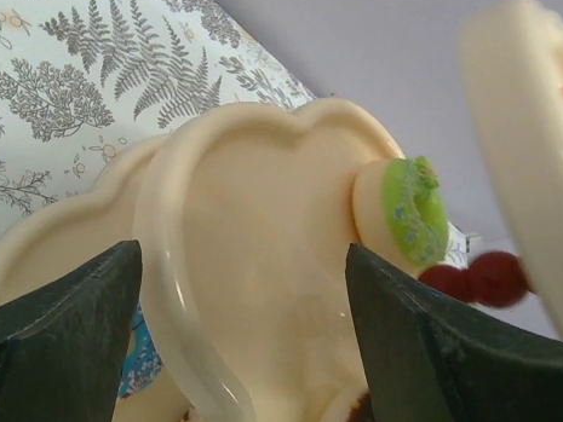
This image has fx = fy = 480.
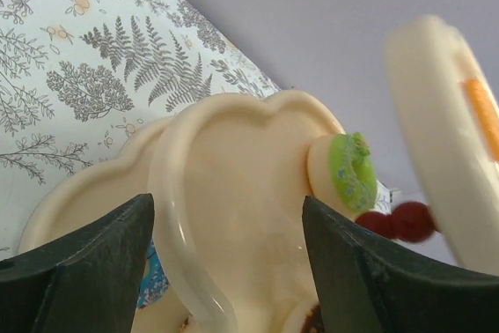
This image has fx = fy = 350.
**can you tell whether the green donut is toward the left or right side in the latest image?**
right

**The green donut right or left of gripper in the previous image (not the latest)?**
right

